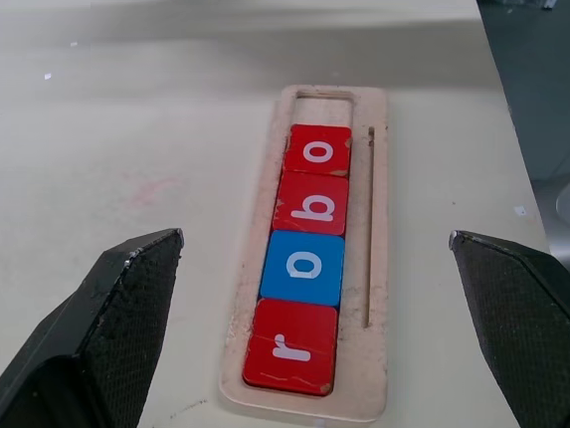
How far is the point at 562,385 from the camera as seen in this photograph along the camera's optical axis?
6.4cm

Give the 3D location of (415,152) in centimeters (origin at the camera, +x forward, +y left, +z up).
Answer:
(20.0, -6.6, 3.1)

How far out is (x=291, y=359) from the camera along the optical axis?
0.138 m

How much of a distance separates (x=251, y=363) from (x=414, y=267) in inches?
3.07

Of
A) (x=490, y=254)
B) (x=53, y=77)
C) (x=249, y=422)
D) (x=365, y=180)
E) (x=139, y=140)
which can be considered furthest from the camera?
(x=53, y=77)

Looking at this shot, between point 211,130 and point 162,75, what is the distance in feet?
0.200

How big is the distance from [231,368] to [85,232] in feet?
0.326

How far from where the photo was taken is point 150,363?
80 millimetres

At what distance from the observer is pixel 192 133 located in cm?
21.6

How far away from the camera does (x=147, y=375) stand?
7.8cm

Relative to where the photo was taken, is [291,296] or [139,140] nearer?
[291,296]

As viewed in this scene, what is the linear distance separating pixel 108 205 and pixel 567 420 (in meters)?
0.189

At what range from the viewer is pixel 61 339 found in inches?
2.32

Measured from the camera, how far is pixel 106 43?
262 millimetres

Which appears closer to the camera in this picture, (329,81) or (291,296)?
(291,296)

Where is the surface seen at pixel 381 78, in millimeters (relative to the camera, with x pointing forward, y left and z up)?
(232, -57, 81)

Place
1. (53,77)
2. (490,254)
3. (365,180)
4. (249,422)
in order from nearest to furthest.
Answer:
(490,254) → (249,422) → (365,180) → (53,77)

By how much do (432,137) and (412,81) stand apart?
0.045 metres

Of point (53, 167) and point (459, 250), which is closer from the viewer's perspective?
point (459, 250)

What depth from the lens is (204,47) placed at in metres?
0.257

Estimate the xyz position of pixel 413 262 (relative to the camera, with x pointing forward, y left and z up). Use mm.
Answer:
(167, -54, -21)

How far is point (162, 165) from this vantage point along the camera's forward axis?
0.205 m

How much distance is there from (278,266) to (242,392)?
0.049 m
